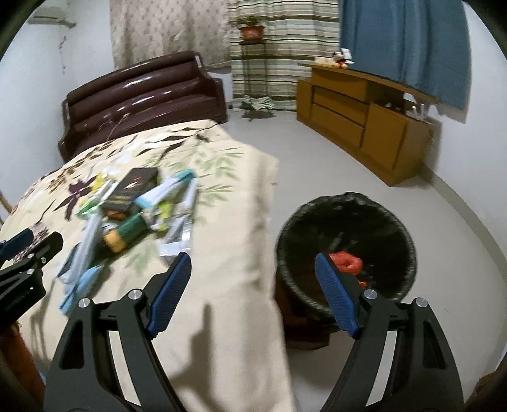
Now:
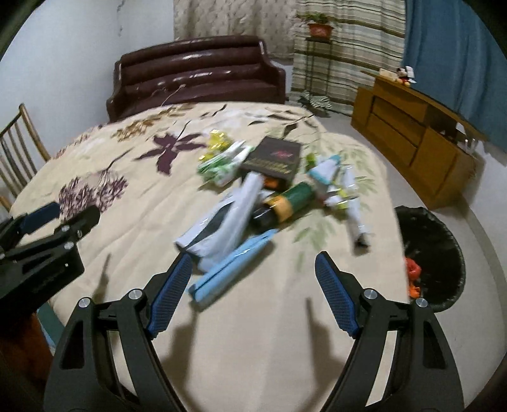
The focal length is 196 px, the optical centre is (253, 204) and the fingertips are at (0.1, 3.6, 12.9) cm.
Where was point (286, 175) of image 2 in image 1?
[127, 206]
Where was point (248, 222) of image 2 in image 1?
[93, 255]
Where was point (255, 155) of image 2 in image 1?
[115, 191]
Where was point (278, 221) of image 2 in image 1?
[114, 251]
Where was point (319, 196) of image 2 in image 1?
[148, 221]
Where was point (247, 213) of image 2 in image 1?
[89, 249]
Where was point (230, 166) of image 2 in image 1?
[96, 206]
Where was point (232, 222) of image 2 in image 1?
[78, 258]
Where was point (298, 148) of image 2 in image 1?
[155, 173]
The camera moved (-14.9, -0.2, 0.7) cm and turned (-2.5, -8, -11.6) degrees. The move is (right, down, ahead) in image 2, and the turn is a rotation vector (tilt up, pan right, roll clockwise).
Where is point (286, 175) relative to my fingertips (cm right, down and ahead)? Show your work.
Match in image 1: (127, 206)
Lens distortion: too large to triangulate
Depth ≈ 20.2 cm
Right of the camera = (x - centre x) × depth / focal length = (286 - 253) × 20.2 / 196 = 3.4 cm
Down from the camera = (y - centre y) × depth / focal length = (175 - 204) × 20.2 / 196 = -3.0 cm
From the fingertips = (right, down, depth) - fingertips = (3.4, -3.0, 20.2) - (0.1, 3.6, 12.9) = (3.3, -6.6, 7.3) cm
If I closed now, would that point be between the fingertips? no
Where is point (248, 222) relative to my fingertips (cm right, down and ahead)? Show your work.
Match in image 1: (93, 255)
Lens distortion: too large to triangulate
Depth ≈ 17.6 cm
Right of the camera = (x - centre x) × depth / focal length = (248 - 253) × 17.6 / 196 = -0.4 cm
Down from the camera = (y - centre y) × depth / focal length = (222 - 204) × 17.6 / 196 = 1.6 cm
From the fingertips = (right, down, depth) - fingertips = (-0.4, 1.6, 17.6) - (0.1, 3.6, 12.9) = (-0.5, -2.0, 4.7) cm
If I closed now, would that point be between the fingertips? no
